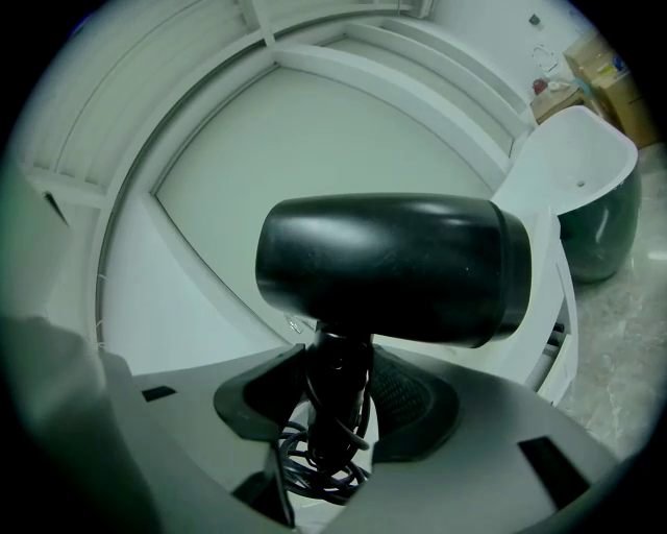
How far does the camera sit from the point at 262,302? Tell me briefly.
Answer:
Somewhere near 73.9cm.
Let me know the depth of the point at 468,178. Answer in a sentence.
Answer:
It's about 75.2cm away.
What's the as-the-crow-flies distance from the point at 215,247 to the point at 362,158? Answer in a sentence.
Answer:
I get 95.5cm.
Estimate depth: the point at 362,158. Tell me briefly.
Answer:
Depth: 76.0cm.
Depth estimate for the point at 215,247, please. Answer in a sentence.
Answer:
That's 75.6cm.
What's the distance between the point at 468,178 and the point at 262,302? Answer in a sentence.
Answer:
They're about 142.8cm apart.
What's the camera depth reading for the point at 216,191? Tell me briefly.
Answer:
Depth: 76.6cm.
